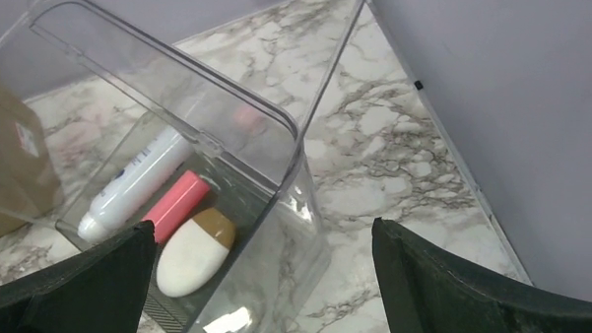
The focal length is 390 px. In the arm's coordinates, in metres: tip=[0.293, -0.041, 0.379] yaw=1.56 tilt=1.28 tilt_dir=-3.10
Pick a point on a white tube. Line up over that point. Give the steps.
White tube: pixel (129, 190)
Going straight down, the gripper lands at: (327, 307)
Offset right in the image ~ -0.196 m
Offset up in the image ~ 0.113 m
Image right, in the arm's axes = (cos(yaw), sin(yaw)) = (cos(1.56), sin(1.56)) = (0.011, 1.000)
Image up, in the arm's axes = (-sin(yaw), cos(yaw)) = (-1.000, 0.011)
Move = offset right * image right + offset up * image up = -0.196 * (0.011, 1.000) + 0.113 * (-1.000, 0.011) = (-0.115, -0.195) m
New position = tip + move = (0.293, -0.041) + (-0.115, -0.195) = (0.178, -0.236) m
Distance to move = sqrt((-0.115)**2 + (-0.195)**2) = 0.226 m
Lined up already (within 0.02 m)? 0.226 >= 0.02, so no
